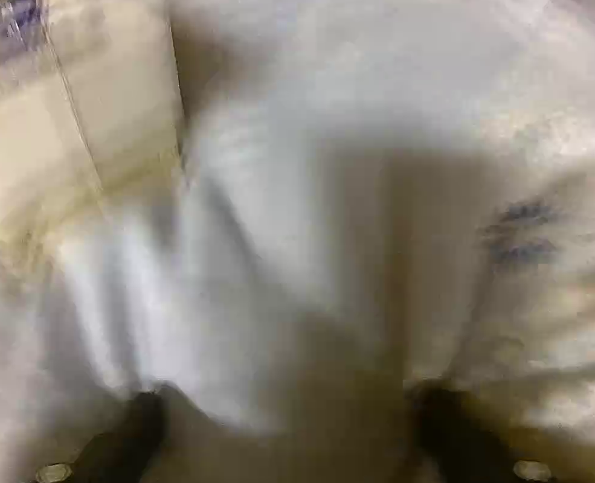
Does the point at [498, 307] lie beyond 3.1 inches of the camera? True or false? true
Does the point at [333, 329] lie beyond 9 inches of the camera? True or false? false
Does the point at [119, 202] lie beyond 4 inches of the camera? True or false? true
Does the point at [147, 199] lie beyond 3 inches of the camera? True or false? true
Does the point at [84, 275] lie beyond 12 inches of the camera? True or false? false
